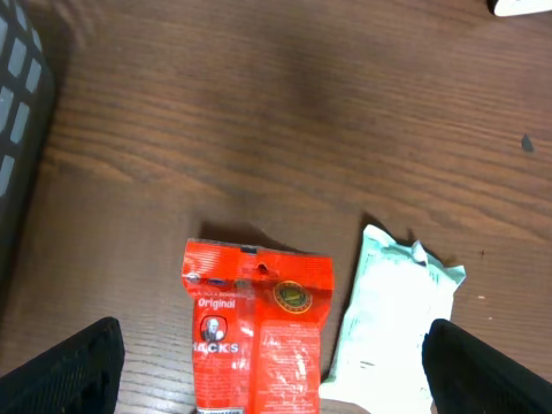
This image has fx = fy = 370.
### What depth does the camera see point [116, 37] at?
Somewhere near 308 millimetres.

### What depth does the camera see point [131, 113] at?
Somewhere near 299 millimetres.

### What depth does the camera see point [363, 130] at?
Somewhere near 316 millimetres.

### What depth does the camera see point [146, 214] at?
Somewhere near 288 millimetres.

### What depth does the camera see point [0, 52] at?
Somewhere near 212 millimetres.

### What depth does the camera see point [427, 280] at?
Somewhere near 279 millimetres.

